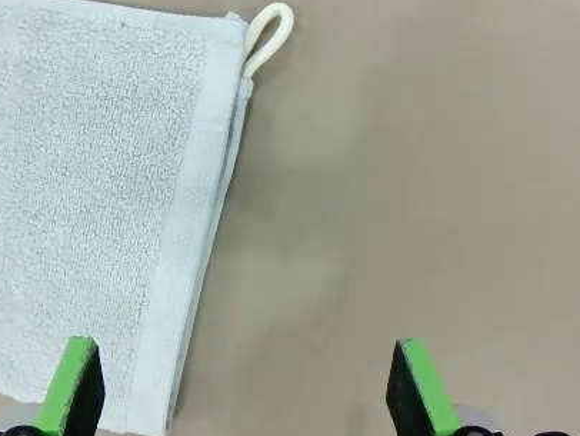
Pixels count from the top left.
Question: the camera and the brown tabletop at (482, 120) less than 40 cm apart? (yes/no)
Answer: Yes

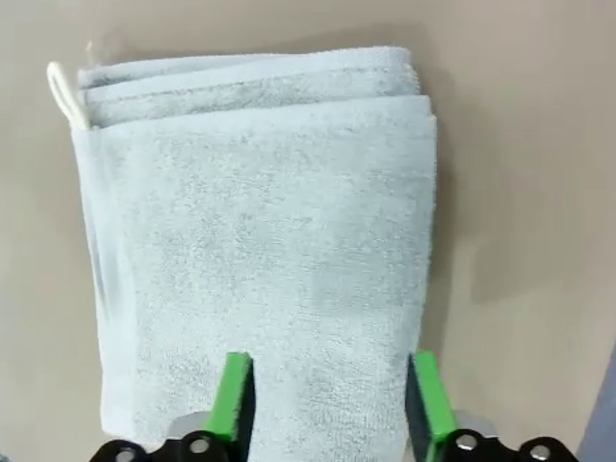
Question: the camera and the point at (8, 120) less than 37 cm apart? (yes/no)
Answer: Yes

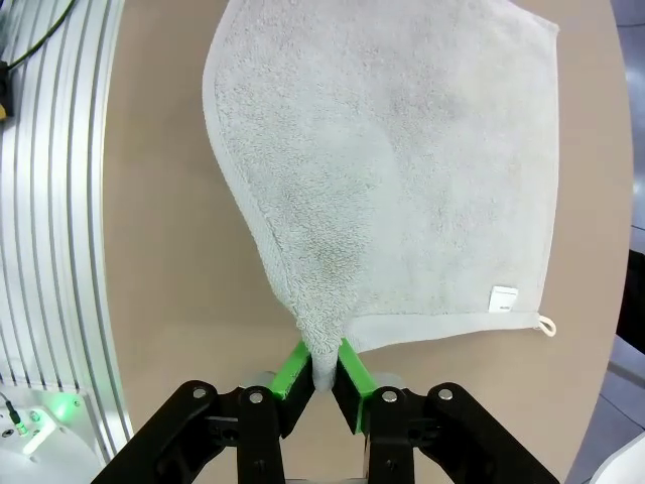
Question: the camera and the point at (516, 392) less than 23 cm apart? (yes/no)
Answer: No

